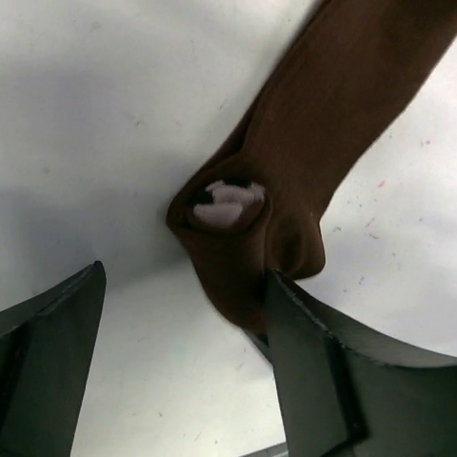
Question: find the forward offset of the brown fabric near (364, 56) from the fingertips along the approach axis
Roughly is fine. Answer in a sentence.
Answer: For the fingertips to be even with the brown fabric near (364, 56), the arm must advance 86 mm.

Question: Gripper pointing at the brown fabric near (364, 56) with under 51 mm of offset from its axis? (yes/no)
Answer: no

